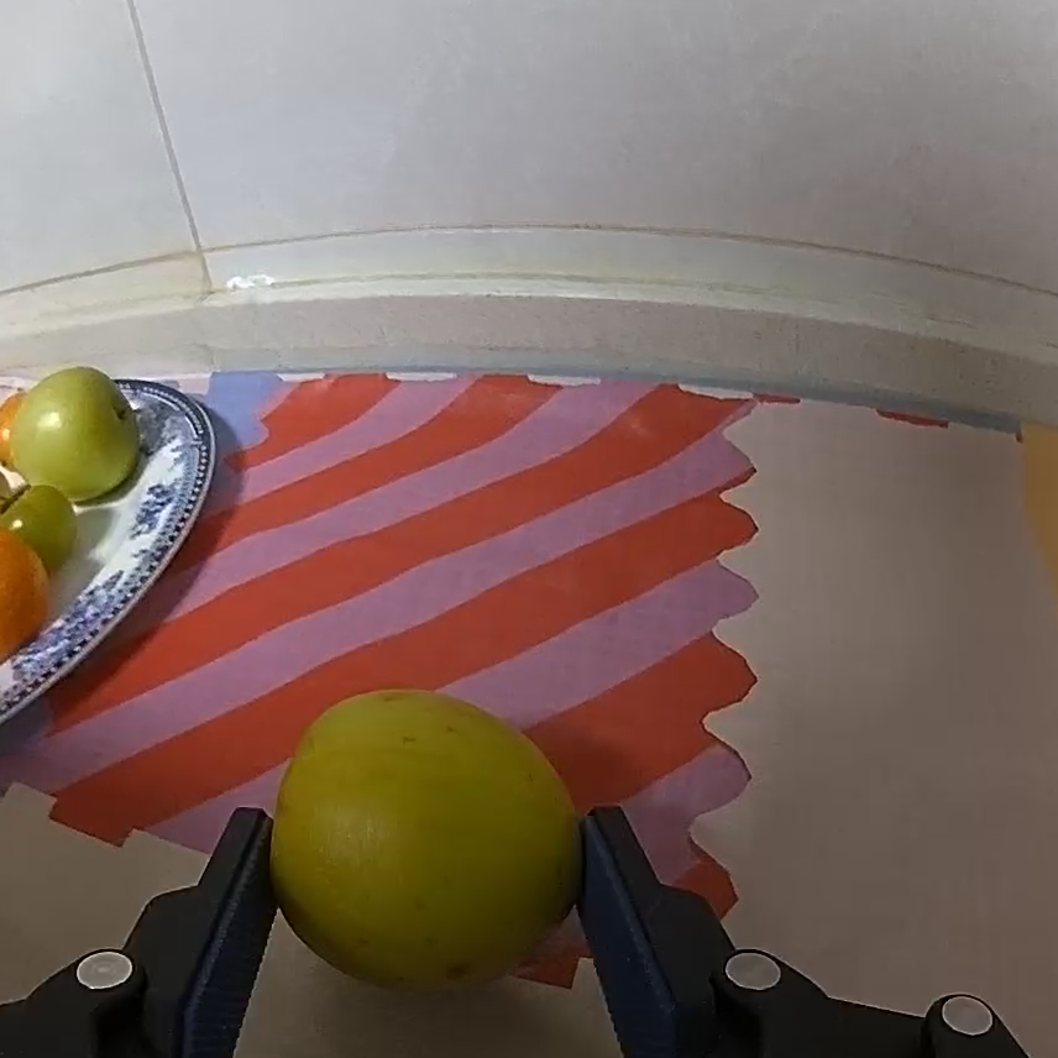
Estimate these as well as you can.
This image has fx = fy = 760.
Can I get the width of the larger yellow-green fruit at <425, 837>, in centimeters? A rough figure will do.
5 cm
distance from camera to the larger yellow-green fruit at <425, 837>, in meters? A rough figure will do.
0.10 m
